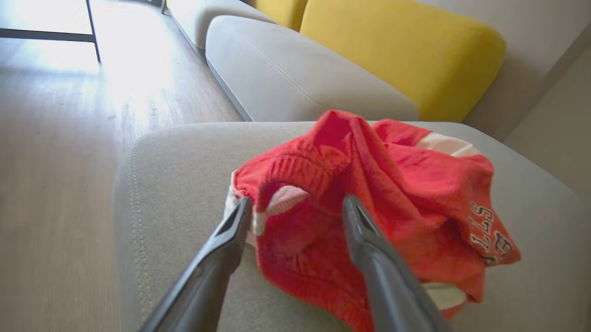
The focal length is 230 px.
depth at the yellow cushion located at x=402, y=59 (inches):
35
viewer distance to the seat located at x=175, y=184 (inches):
10
camera-to-pixel x=179, y=33 distance (inches):
72
pixel x=177, y=55 depth value (inches):
57
deeper object, pixel x=376, y=43 vs pixel x=270, y=272:
pixel x=376, y=43
range the seat located at x=175, y=184 to the yellow cushion located at x=402, y=59 (inches):
38
